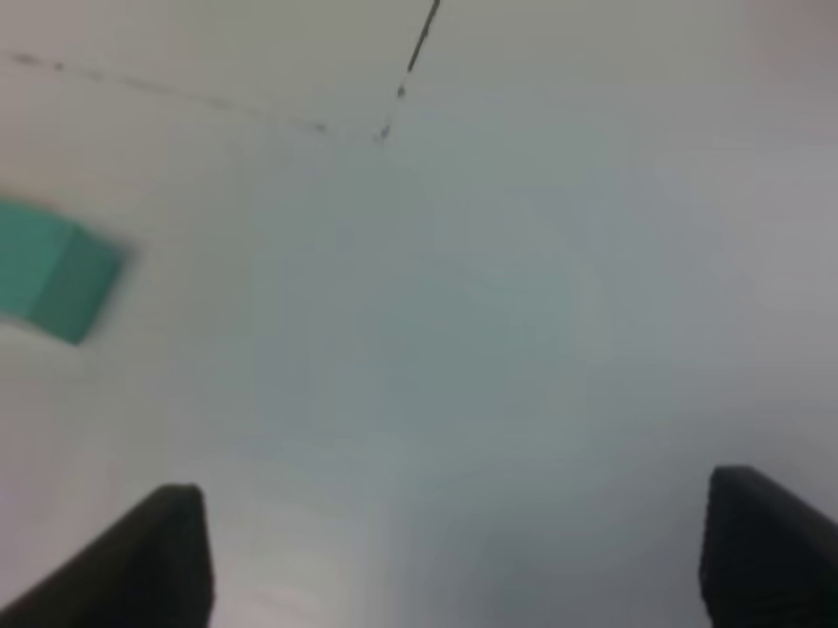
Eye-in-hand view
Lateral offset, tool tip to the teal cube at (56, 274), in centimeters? Left 12.8 cm.
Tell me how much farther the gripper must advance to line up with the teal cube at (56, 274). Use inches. About 6.9 in.
